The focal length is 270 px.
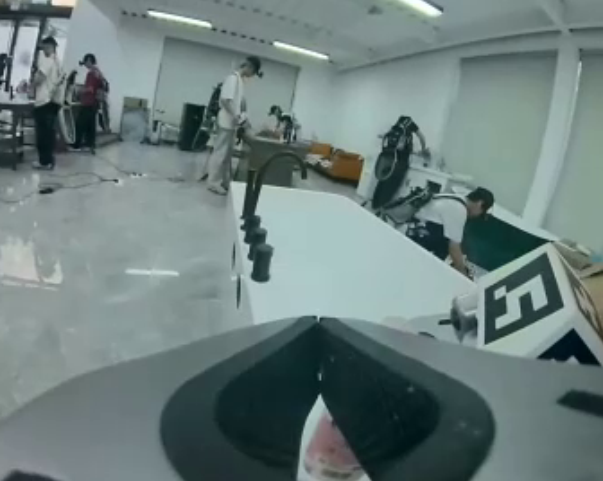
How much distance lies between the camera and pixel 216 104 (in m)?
2.813

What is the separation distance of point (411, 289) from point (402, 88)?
4.719 metres

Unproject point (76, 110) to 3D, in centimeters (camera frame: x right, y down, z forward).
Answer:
(-370.5, -191.6, 336.2)

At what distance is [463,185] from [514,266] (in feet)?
12.701

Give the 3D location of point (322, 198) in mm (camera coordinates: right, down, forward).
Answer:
(120, -244, 1562)

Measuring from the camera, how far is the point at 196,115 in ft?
15.664

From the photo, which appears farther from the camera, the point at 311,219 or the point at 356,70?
the point at 356,70

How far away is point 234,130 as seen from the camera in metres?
2.879

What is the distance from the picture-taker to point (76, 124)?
137.06 inches

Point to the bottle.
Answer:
(332,444)

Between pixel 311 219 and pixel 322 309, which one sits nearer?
pixel 322 309

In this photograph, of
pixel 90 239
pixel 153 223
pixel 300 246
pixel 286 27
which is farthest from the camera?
pixel 286 27

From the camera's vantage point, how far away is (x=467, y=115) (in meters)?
3.276

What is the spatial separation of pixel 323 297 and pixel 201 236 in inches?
67.22

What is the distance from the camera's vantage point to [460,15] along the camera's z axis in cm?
248.3

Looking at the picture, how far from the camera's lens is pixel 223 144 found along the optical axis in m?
2.961

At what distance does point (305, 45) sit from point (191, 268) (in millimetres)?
4729

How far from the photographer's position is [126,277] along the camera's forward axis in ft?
4.756
